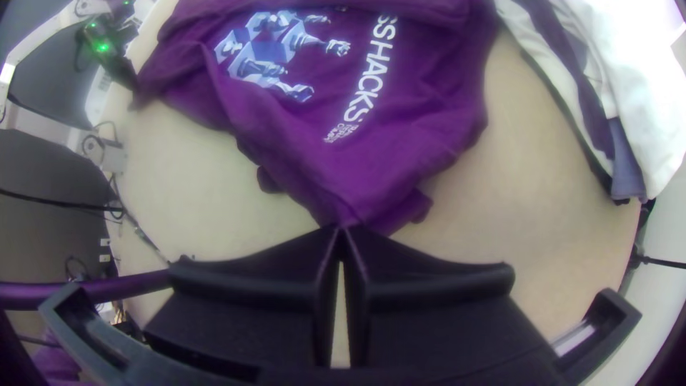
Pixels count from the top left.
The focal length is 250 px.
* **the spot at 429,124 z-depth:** 22.4 cm.
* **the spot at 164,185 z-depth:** 32.7 cm.
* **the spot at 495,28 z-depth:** 22.9 cm.
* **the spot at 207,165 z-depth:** 30.5 cm.
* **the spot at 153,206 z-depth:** 32.9 cm.
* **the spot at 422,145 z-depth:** 20.0 cm.
